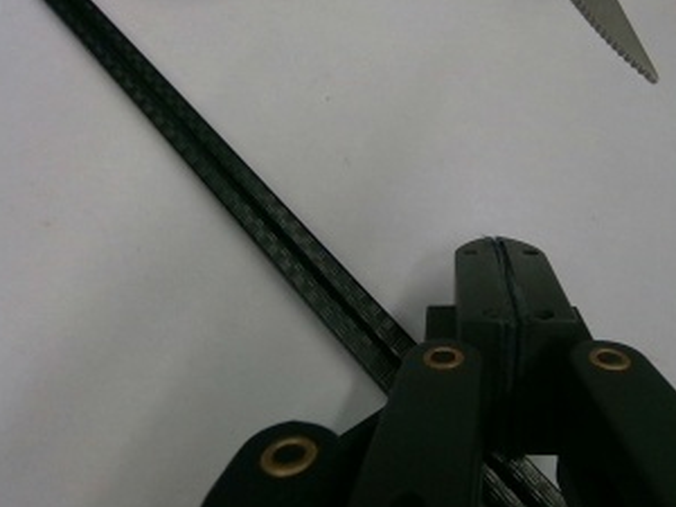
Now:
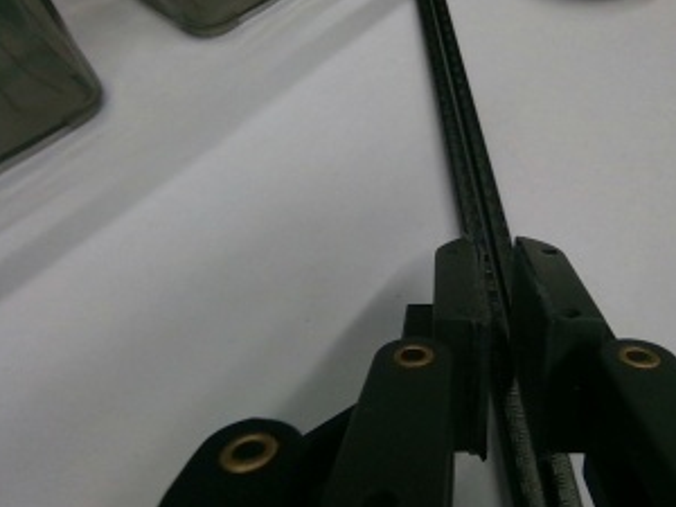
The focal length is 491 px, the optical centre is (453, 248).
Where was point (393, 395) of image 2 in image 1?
on the gripper
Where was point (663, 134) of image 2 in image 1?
[303, 133]
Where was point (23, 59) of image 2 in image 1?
out of view
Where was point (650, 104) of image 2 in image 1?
[290, 98]
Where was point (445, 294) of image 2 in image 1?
on the gripper
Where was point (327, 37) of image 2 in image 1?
out of view
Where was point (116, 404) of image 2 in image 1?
out of view
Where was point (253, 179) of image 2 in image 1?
out of view
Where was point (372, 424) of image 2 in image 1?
on the gripper
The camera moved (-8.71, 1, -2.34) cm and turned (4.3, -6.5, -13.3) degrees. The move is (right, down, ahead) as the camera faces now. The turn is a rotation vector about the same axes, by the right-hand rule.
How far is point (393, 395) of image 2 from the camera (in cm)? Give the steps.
Match in image 1: it moves with the camera, so can't triangulate
Depth by eye ≈ 6.3 cm
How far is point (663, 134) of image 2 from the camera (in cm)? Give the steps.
Match in image 1: (303, 133)
Lens distortion: small
Corrected for the turn = (303, 133) rotated by (-4.3, 6.5, 13.3) degrees = (388, 150)
Shift in x = 388 − 663 = -275 px
Pixels from centre = 388 − 453 = -65 px
Depth = (focal length × move right − pixels from centre × move ahead) ÷ shift = (491 × (-8.71) − (-65) × (-2.34)) ÷ (-275) = (-4276.61 − 152.1) ÷ (-275) = -4428.71 ÷ (-275) = 16.1 cm
